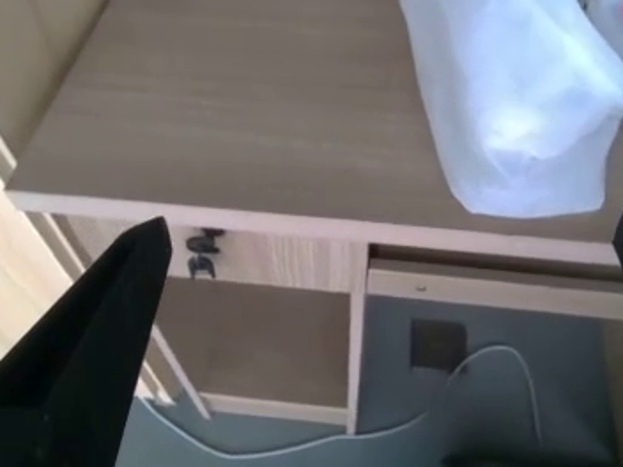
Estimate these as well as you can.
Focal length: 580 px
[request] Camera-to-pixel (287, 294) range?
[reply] approximately 1128 millimeters
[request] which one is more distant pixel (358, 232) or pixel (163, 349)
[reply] pixel (163, 349)
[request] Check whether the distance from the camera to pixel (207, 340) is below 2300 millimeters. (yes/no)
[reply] yes
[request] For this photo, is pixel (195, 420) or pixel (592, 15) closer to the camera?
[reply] pixel (592, 15)
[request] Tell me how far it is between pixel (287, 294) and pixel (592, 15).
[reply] approximately 748 millimeters
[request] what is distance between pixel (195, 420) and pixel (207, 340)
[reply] approximately 180 millimeters
